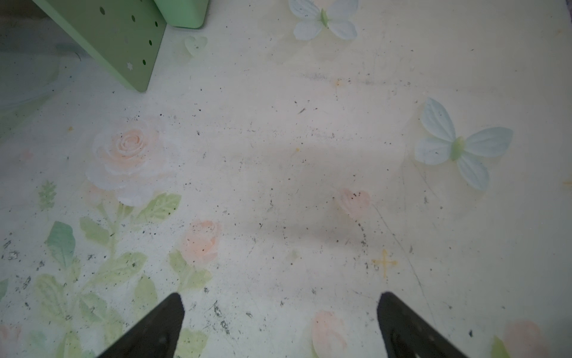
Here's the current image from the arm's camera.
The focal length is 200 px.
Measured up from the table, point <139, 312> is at 0.0 cm.
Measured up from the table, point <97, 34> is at 7.2 cm.
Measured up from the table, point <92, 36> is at 7.4 cm.
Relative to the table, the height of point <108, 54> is 5.7 cm.
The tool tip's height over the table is 12.3 cm.
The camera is 22.7 cm above the table.
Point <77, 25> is 8.8 cm above the table.
